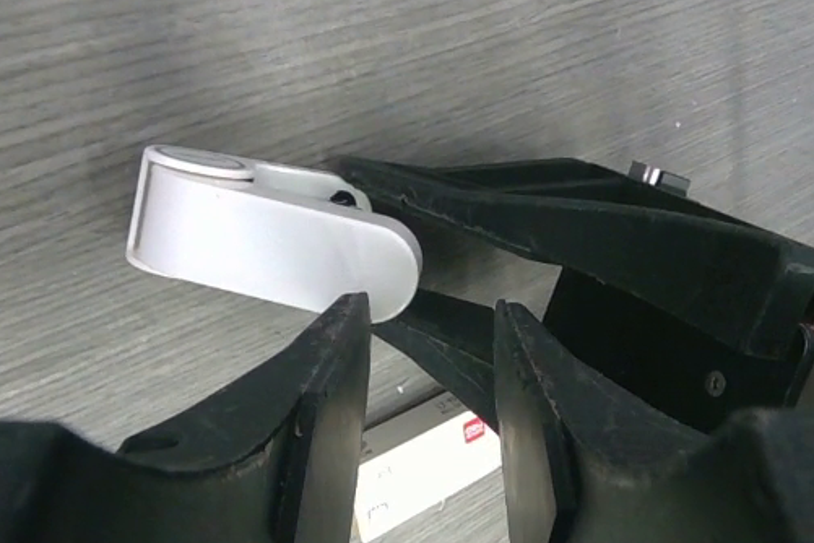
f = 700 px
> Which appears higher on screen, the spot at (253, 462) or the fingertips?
In the camera image, the fingertips appear higher than the spot at (253, 462).
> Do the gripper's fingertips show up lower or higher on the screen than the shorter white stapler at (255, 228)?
The gripper's fingertips are lower in the picture.
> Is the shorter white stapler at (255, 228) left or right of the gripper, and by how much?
Measured left/right from the fingertips, the shorter white stapler at (255, 228) sits 40 mm to the left.
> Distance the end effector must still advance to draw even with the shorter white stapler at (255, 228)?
The axial distance from the jaws to the shorter white stapler at (255, 228) is 22 mm.
